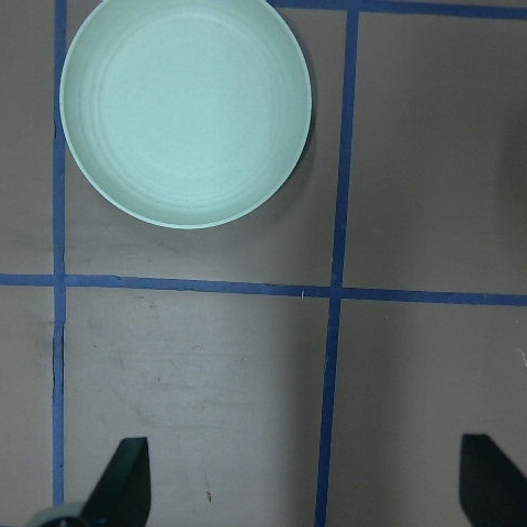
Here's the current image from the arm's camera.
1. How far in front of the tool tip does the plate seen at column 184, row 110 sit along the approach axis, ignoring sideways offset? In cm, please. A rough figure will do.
The gripper's remaining advance to be level with the plate seen at column 184, row 110 is 28 centimeters.
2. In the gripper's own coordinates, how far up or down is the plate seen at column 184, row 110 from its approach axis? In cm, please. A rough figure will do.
In the gripper frame, the vertical correction needed to align with the plate seen at column 184, row 110 is 16 centimeters up.
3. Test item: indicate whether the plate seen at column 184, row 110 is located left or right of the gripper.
The lateral correction needed for the plate seen at column 184, row 110 is to the left.
